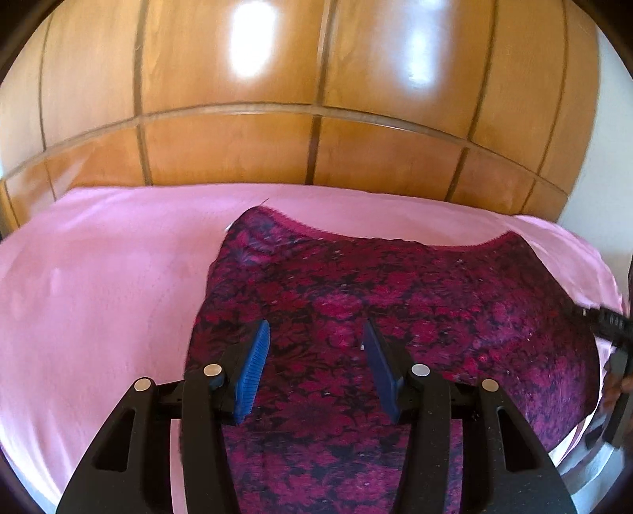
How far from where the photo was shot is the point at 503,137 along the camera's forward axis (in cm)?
43.0

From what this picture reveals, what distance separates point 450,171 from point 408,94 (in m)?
0.22

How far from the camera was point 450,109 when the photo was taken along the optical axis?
1.293ft

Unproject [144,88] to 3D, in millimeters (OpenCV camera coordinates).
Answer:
(-319, -330, 281)

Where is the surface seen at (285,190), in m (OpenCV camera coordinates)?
(-0.052, -0.130, 0.415)

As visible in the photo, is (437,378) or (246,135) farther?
(246,135)

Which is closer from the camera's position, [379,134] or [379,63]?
[379,63]

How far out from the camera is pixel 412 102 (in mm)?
387

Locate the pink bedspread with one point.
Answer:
[99, 297]

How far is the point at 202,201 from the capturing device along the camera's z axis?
368 mm

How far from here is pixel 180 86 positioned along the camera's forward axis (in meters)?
0.30

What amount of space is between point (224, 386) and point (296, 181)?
1.511 feet

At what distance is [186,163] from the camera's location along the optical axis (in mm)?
411

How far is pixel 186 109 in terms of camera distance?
33.8 cm

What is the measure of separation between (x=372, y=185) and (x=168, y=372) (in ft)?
1.63

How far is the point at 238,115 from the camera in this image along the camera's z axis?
1.221 feet

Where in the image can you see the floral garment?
[396,316]

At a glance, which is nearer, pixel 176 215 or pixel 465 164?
pixel 176 215

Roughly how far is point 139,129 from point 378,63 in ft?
1.56

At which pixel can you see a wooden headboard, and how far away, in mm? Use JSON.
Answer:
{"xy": [237, 150], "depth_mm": 418}
